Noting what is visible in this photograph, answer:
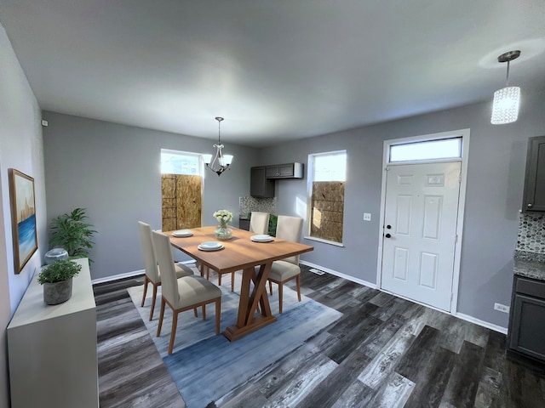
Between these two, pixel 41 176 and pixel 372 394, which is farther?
pixel 41 176

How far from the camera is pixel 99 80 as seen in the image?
7.13 ft

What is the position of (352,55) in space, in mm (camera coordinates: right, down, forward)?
(603, -1125, 1719)

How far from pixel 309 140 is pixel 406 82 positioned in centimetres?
243

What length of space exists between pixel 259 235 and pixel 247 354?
4.52 feet

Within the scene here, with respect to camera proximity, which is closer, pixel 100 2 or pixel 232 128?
pixel 100 2

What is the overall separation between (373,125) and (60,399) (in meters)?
4.26

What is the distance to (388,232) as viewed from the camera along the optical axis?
3387 millimetres

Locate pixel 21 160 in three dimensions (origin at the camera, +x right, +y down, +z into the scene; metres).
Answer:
(-2.03, -0.35, 1.84)

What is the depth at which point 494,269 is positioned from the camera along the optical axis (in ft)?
8.34

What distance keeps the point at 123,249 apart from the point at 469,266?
16.2 ft

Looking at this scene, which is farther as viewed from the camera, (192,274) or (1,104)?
(192,274)

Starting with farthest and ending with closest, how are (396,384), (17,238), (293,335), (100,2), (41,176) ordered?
(41,176) → (293,335) → (396,384) → (17,238) → (100,2)

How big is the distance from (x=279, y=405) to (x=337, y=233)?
9.63 ft

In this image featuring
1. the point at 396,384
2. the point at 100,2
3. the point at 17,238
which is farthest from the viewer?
the point at 396,384

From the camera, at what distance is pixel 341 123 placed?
3.47 m

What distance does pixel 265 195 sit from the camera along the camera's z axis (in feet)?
16.6

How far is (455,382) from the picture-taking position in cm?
183

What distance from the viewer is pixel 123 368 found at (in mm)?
1887

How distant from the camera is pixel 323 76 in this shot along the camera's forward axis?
2.04m

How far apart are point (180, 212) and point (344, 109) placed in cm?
344

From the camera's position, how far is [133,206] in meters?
3.84

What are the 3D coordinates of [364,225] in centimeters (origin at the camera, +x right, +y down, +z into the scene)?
(148, 35, 368)
